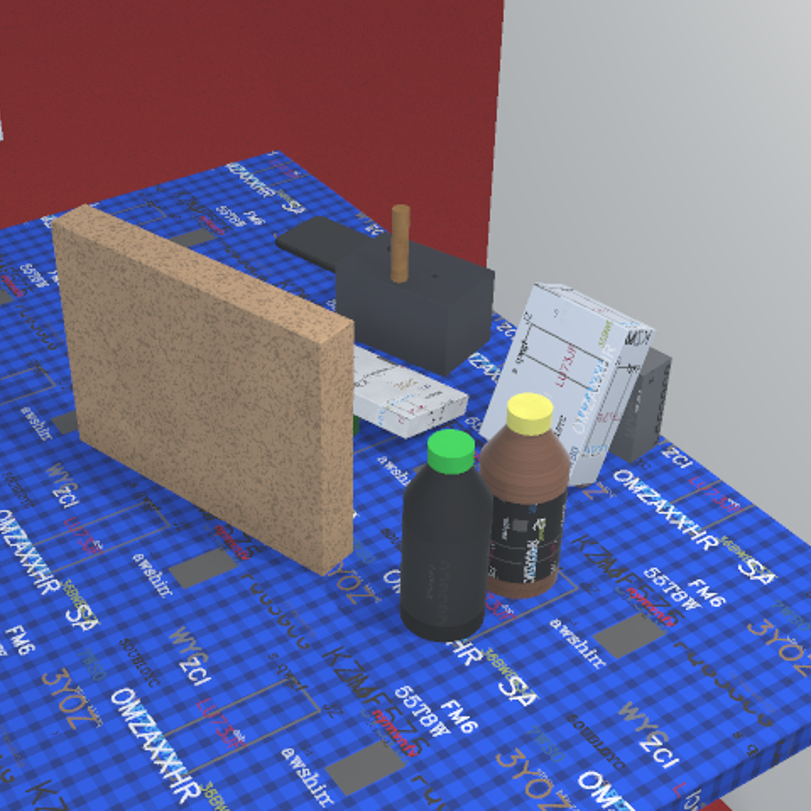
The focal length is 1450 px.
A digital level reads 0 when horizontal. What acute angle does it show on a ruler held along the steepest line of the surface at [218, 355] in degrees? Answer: 90 deg
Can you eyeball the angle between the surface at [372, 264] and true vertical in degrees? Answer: 90 deg
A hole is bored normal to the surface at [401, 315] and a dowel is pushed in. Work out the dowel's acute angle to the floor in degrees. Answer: 0 deg
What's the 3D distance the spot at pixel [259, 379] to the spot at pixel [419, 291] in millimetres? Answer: 280 mm
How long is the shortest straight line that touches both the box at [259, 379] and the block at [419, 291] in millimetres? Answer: 219 mm
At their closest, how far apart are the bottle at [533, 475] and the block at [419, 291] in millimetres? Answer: 212 mm
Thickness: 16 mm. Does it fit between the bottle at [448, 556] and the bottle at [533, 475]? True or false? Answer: False
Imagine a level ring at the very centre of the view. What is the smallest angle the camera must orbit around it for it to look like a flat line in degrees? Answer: 36 deg
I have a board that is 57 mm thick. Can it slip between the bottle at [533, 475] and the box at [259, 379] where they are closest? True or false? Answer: True
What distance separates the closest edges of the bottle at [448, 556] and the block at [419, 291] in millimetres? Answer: 255 mm
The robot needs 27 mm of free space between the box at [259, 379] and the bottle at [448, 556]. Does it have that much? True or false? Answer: True
